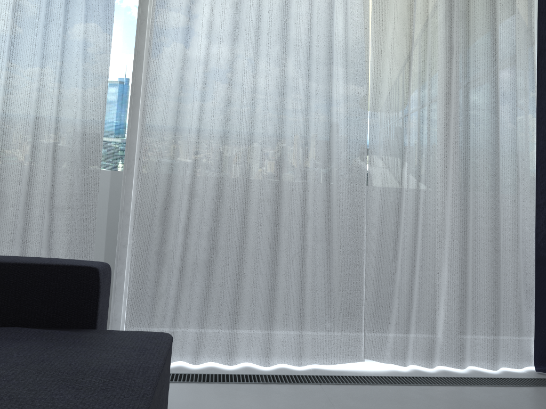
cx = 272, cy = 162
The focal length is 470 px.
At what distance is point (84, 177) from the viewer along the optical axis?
223 cm

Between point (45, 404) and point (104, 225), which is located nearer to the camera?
point (45, 404)

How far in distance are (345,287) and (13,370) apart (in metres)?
1.55

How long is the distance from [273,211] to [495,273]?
3.78ft

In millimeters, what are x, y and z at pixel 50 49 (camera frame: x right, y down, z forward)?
(-1083, -549, 2290)

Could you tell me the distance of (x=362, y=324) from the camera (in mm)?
2264

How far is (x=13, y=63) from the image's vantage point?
2.22 metres

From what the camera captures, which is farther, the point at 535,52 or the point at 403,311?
the point at 535,52

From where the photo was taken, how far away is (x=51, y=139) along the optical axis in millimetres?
2256

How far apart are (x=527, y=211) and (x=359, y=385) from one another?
4.16 ft

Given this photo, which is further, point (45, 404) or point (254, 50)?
point (254, 50)

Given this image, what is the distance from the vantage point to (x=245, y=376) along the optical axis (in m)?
2.04

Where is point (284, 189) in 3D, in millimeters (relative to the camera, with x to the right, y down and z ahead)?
(55, 130, 2279)

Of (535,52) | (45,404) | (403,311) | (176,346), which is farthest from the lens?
(535,52)

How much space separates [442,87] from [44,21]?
201 cm

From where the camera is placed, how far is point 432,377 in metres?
2.15

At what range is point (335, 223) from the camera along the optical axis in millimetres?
2308

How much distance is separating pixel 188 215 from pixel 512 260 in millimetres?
1648

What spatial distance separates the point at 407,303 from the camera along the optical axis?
2.29 meters

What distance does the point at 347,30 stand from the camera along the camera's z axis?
2401mm

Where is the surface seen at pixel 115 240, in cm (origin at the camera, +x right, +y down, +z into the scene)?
(-78, 39, 232)

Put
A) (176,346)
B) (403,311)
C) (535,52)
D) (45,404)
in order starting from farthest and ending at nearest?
(535,52) → (403,311) → (176,346) → (45,404)

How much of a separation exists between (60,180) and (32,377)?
1308 mm
